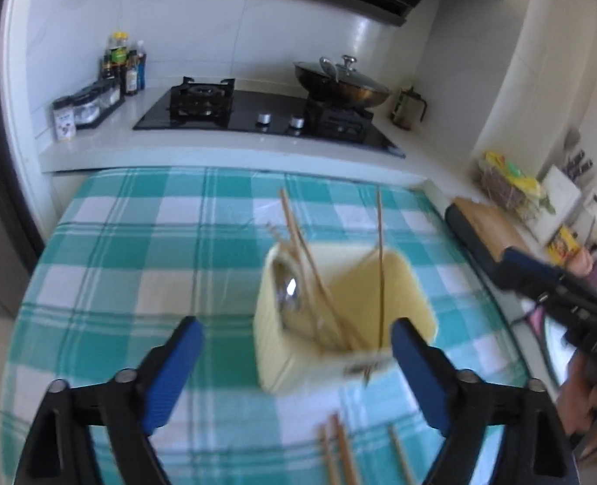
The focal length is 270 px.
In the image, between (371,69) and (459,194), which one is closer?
(459,194)

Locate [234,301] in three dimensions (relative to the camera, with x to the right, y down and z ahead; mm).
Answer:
(-86, 80, 349)

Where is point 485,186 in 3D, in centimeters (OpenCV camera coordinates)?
(62.8, -19.2, 73.2)

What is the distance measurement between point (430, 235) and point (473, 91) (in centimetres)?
61.3

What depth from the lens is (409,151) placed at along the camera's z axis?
0.802 metres

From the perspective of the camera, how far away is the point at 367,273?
0.316m

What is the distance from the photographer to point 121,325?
276 millimetres

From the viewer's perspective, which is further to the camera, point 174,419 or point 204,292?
point 204,292

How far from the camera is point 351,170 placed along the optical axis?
628 millimetres

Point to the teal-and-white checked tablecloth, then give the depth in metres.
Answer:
[132,264], 0.344 metres

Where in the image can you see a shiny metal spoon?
[288,295]

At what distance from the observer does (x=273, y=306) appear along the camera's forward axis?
8.56 inches

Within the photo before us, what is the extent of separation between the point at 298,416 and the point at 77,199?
54.8cm

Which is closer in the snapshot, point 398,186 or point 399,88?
point 398,186

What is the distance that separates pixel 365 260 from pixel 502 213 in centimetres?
65.1

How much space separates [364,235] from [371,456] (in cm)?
38.8

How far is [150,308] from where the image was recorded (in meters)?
0.306

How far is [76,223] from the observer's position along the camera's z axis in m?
0.363

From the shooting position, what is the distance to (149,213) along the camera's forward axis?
1.394ft
